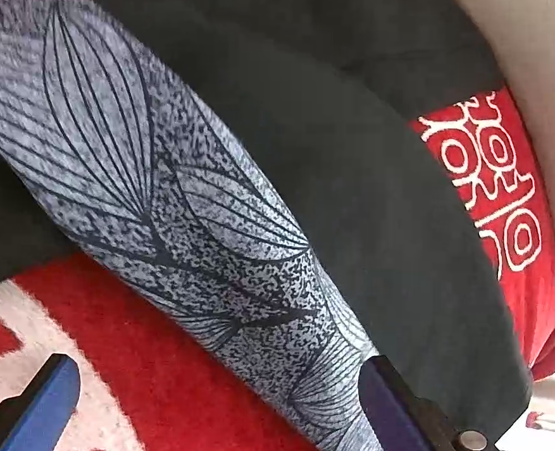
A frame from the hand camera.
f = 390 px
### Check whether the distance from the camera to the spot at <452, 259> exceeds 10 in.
no

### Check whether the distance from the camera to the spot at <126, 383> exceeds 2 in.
yes

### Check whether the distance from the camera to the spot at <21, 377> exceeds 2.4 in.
yes

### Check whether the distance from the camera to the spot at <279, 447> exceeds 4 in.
yes

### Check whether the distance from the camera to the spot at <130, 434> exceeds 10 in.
no

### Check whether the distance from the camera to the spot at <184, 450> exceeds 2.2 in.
yes

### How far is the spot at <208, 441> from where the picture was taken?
The depth is 4.8 in.

